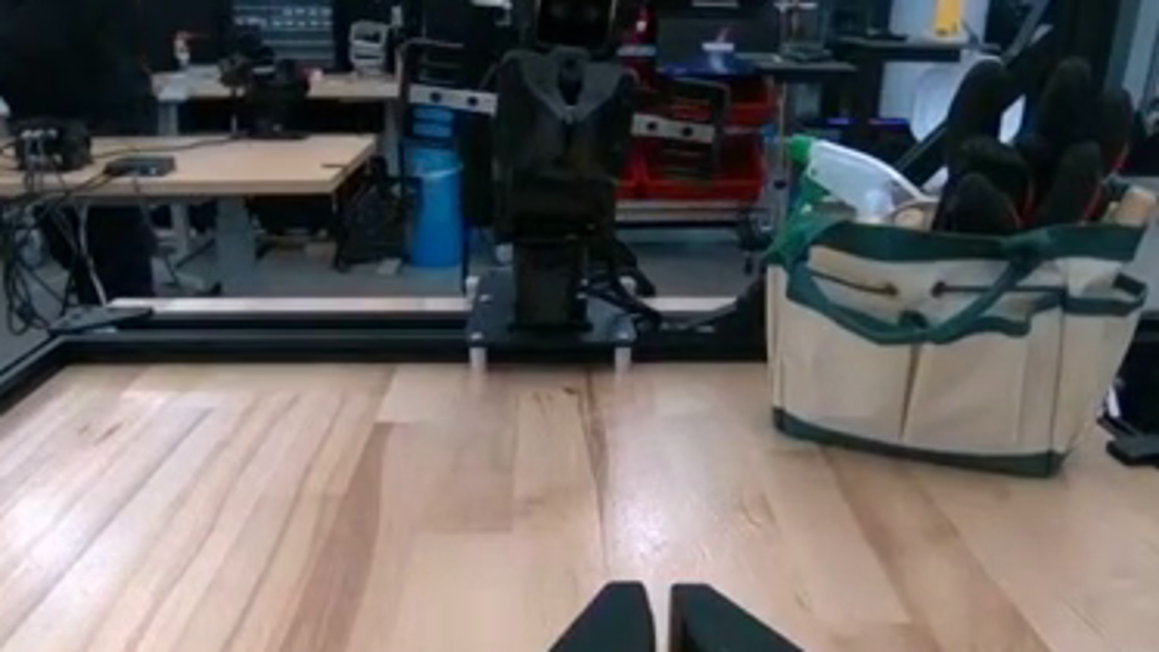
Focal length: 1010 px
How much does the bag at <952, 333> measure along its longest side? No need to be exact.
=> Somewhere around 19 centimetres.
